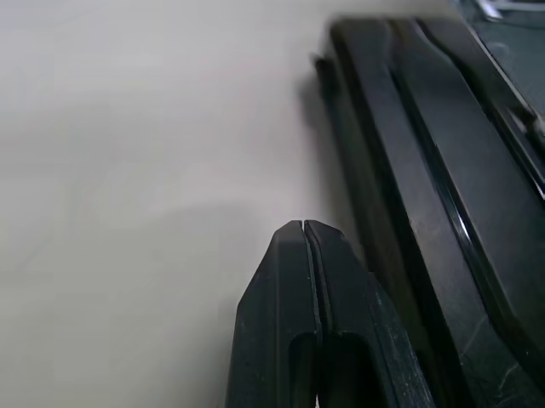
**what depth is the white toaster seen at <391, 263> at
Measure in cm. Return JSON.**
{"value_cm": null}

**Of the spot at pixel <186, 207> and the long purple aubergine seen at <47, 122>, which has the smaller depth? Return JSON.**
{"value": null}

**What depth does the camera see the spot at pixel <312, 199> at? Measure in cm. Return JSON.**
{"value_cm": 14.0}

